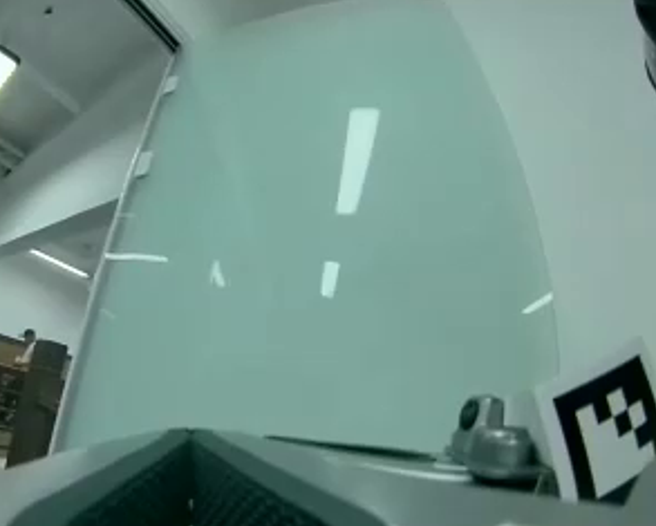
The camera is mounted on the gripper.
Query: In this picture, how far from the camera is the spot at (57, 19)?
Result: ~157.9 centimeters
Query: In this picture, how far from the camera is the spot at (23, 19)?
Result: ~146.0 centimeters
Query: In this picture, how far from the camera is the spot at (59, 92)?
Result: ~204.2 centimeters
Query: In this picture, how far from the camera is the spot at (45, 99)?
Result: ~209.7 centimeters
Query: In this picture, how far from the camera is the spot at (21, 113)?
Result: ~213.5 centimeters
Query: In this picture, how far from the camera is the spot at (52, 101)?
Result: ~214.2 centimeters
